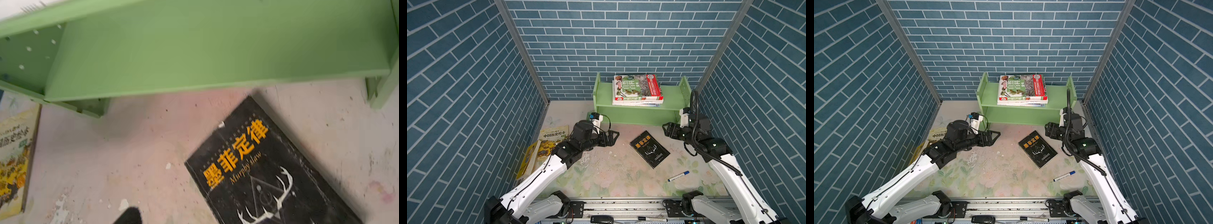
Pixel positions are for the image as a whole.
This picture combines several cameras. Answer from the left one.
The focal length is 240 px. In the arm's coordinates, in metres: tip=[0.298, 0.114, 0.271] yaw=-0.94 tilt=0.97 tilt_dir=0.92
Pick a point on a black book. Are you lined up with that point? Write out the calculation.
Black book: pixel (265, 189)
Spot straight below the gripper: (301, 207)
Error right in the picture ≈ -0.045 m
Error up in the picture ≈ 0.020 m
Picture right, in the arm's axes = (cos(yaw), sin(yaw)) = (cos(-0.94), sin(-0.94)) = (0.590, -0.808)
Picture up, in the arm's axes = (-sin(yaw), cos(yaw)) = (0.808, 0.590)
Move = error right × picture right + error up × picture up = -0.045 × (0.590, -0.808) + 0.020 × (0.808, 0.590) = (-0.010, 0.048) m
New position = tip + move = (0.298, 0.114) + (-0.010, 0.048) = (0.288, 0.162) m
Distance to move = √((-0.010)² + 0.048²) = 0.049 m
Lined up (within 0.02 m)? 0.049 ≥ 0.02, so no
